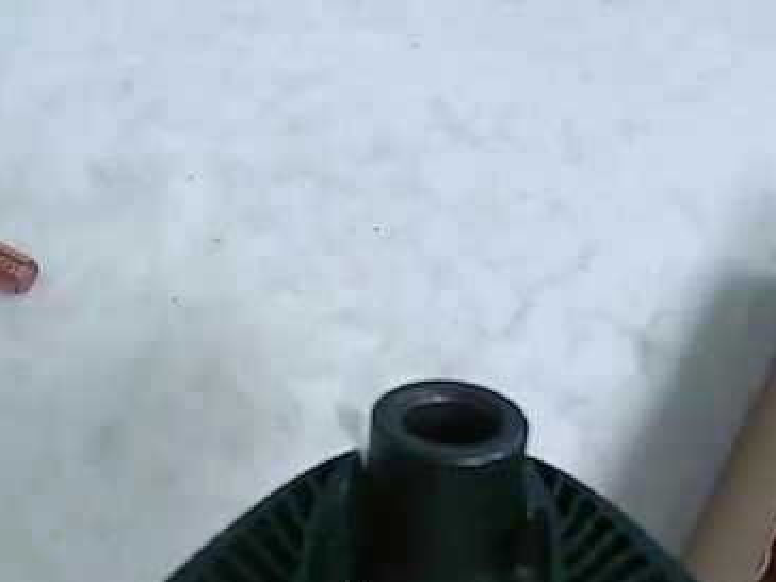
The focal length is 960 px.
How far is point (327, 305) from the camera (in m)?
0.237
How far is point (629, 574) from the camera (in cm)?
10.8
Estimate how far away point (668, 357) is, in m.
0.259
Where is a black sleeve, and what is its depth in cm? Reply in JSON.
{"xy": [442, 531], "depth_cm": 12.0}
